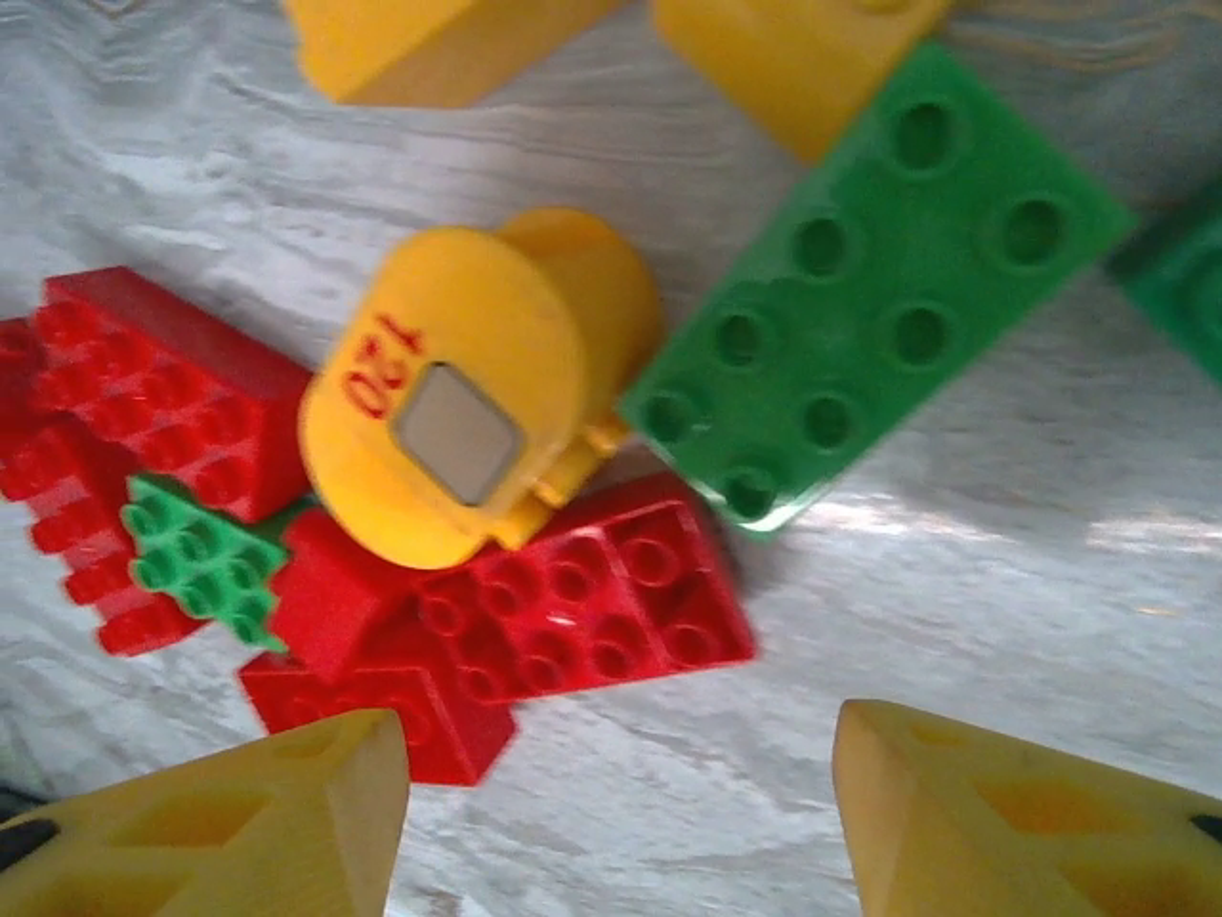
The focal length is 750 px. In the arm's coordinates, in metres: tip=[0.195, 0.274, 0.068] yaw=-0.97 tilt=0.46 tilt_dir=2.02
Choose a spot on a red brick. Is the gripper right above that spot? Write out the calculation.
Red brick: pixel (575, 621)
Where the gripper would land: (722, 589)
Error right in the image ≈ -0.025 m
Error up in the image ≈ -0.010 m
Image right, in the arm's axes = (cos(yaw), sin(yaw)) = (cos(-0.97), sin(-0.97)) = (0.565, -0.825)
Image up, in the arm's axes = (-sin(yaw), cos(yaw)) = (0.825, 0.565)
Move = error right × image right + error up × image up = -0.025 × (0.565, -0.825) + (-0.010) × (0.825, 0.565) = (-0.022, 0.015) m
Target = tip + move = (0.195, 0.274) + (-0.022, 0.015) = (0.173, 0.289) m
Distance to move = √((-0.022)² + 0.015²) = 0.027 m
Lined up (within 0.02 m)? 0.027 ≥ 0.02, so no
